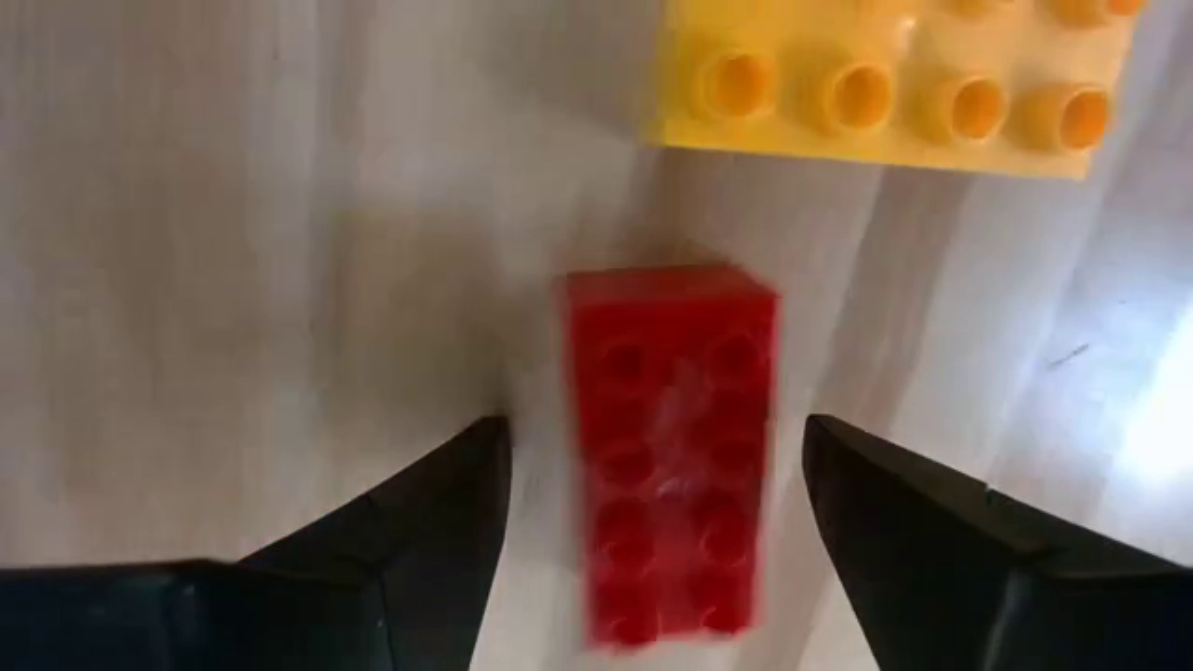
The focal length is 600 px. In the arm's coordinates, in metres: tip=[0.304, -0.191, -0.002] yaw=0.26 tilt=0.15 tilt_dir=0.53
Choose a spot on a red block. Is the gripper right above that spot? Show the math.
Red block: at (670, 448)
Spot straight below the gripper: (665, 437)
Offset right in the image ≈ -0.003 m
Offset up in the image ≈ 0.005 m
Image right, in the arm's axes = (cos(yaw), sin(yaw)) = (cos(0.26), sin(0.26)) = (0.966, 0.257)
Image up, in the arm's axes = (-sin(yaw), cos(yaw)) = (-0.257, 0.966)
Move = offset right * image right + offset up * image up = -0.003 * (0.966, 0.257) + 0.005 * (-0.257, 0.966) = (-0.004, 0.004) m
New position = tip + move = (0.304, -0.191) + (-0.004, 0.004) = (0.300, -0.187) m
Length of the move = sqrt((-0.004)^2 + 0.004^2) = 0.006 m
Lined up (within 0.02 m)? 0.006 < 0.02, so yes
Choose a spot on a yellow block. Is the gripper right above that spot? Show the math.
Yellow block: at (893, 81)
Spot straight below the gripper: (665, 437)
Offset right in the image ≈ 0.023 m
Offset up in the image ≈ 0.058 m
Image right, in the arm's axes = (cos(yaw), sin(yaw)) = (cos(0.26), sin(0.26)) = (0.966, 0.257)
Image up, in the arm's axes = (-sin(yaw), cos(yaw)) = (-0.257, 0.966)
Move = offset right * image right + offset up * image up = 0.023 * (0.966, 0.257) + 0.058 * (-0.257, 0.966) = (0.007, 0.062) m
New position = tip + move = (0.304, -0.191) + (0.007, 0.062) = (0.311, -0.129) m
Length of the move = sqrt(0.007^2 + 0.062^2) = 0.062 m
Lined up (within 0.02 m)? 0.062 >= 0.02, so no
